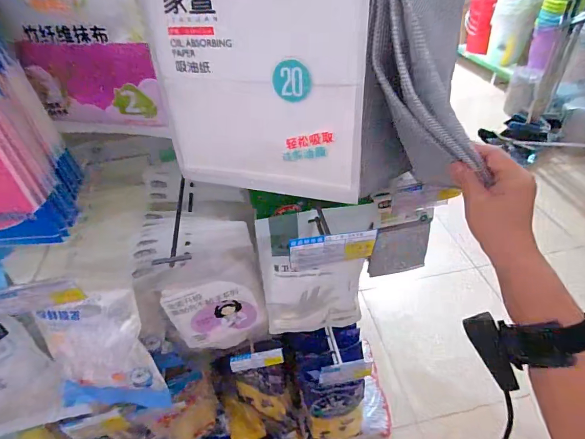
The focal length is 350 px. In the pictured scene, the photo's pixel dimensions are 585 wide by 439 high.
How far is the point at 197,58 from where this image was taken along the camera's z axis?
0.337m

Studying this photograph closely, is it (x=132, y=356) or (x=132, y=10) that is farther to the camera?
(x=132, y=356)

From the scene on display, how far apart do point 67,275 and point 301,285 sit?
0.342 meters

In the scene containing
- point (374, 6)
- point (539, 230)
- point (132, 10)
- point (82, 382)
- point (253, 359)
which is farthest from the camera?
point (539, 230)

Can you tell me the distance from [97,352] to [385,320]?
47.92 inches

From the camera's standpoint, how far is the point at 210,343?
1.927 feet

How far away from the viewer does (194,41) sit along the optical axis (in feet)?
1.079

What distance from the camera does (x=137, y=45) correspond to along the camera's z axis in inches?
14.05

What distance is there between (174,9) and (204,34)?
1.34 inches

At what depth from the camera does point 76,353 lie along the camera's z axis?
1.715 ft

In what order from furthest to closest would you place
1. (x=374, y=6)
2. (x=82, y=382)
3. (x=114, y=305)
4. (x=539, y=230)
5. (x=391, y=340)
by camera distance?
1. (x=539, y=230)
2. (x=391, y=340)
3. (x=82, y=382)
4. (x=114, y=305)
5. (x=374, y=6)

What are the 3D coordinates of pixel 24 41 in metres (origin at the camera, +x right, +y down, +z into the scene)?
(-0.277, -0.184, 0.365)

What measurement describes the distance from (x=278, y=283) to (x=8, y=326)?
1.263 ft

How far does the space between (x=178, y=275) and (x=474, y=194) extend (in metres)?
0.392

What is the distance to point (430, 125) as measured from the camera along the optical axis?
346 millimetres

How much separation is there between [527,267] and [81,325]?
0.554 metres

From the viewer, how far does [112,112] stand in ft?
1.322

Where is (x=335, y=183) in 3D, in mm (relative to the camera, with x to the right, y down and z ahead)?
(47, -39, 387)

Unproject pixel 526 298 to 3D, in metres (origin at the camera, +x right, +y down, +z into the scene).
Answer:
(0.219, 0.074, 0.332)

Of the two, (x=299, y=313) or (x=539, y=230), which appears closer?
(x=299, y=313)

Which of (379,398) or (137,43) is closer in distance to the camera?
(137,43)

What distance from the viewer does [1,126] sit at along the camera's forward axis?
0.323 meters

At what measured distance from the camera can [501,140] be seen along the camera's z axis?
97.91 inches
